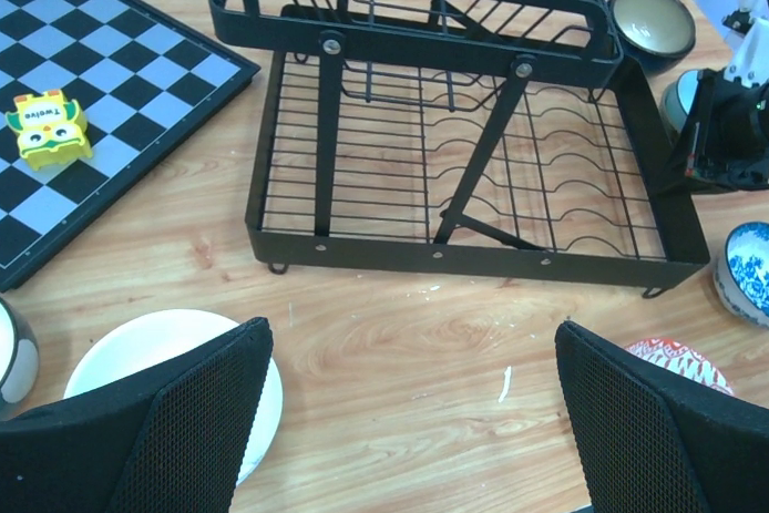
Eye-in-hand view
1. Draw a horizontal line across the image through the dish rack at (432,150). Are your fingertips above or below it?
Below
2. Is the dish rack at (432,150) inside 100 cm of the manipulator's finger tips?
Yes
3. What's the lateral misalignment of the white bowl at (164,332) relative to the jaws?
Left 16.0 cm
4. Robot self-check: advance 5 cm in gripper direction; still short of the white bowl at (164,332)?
Yes
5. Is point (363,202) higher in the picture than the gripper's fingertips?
Yes
